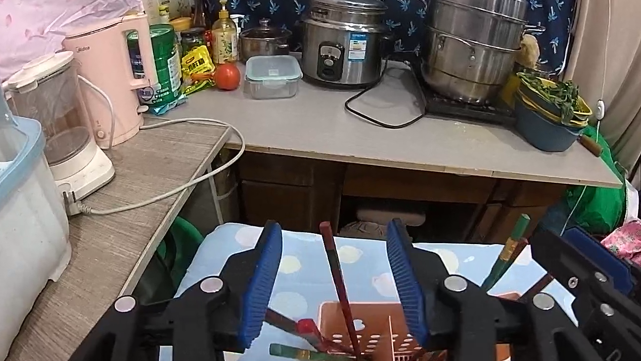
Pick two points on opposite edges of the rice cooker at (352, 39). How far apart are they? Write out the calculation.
Physical size ≈ 22.3 cm
Edges: (303, 34), (382, 42)
Size in pixels = √((382 − 303)² + (42 − 34)²) = 79 px
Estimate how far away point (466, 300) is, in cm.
6.9
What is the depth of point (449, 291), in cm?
7.4
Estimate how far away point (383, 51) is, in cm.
87.3
